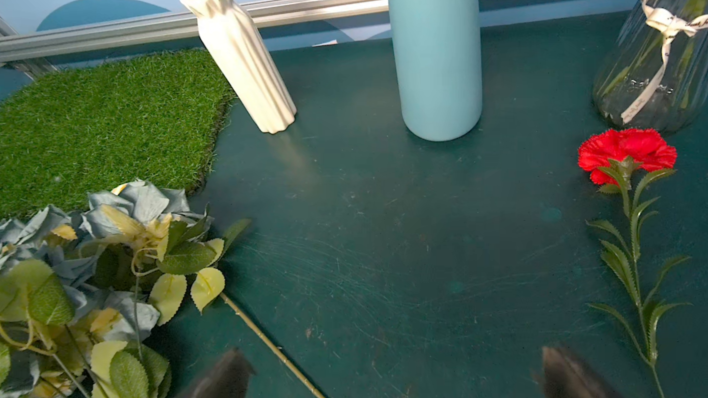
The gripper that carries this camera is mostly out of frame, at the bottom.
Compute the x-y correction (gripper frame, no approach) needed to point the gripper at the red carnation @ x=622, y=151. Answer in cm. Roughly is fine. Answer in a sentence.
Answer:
Move 21cm to the right and 3cm down.
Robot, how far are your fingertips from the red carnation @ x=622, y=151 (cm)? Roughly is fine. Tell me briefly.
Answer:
Roughly 32cm.
